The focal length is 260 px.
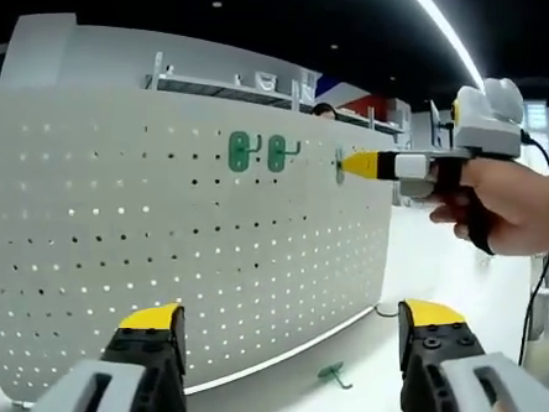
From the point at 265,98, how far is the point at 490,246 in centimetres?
282.5

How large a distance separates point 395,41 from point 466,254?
313.4cm

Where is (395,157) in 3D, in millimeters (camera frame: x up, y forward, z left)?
(42, 213, -107)

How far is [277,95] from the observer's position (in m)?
2.64

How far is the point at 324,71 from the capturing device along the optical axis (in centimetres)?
361.7

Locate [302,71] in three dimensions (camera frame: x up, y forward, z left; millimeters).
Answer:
(1692, 2977, -337)

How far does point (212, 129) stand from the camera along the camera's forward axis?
261 mm

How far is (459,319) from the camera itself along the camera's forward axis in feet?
0.26

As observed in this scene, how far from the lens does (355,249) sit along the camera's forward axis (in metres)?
0.44

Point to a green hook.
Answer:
(339, 162)

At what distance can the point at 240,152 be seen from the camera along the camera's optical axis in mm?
285

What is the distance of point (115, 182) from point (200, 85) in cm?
228.8

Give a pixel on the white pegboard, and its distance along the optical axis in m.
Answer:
(113,241), 0.217 m

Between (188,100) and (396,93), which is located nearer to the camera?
(188,100)

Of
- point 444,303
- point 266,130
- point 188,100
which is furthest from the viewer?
point 444,303

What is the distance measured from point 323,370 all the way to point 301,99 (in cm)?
294.6

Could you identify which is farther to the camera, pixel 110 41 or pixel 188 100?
pixel 110 41

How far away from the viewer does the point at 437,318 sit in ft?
0.28

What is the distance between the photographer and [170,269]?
0.834 ft
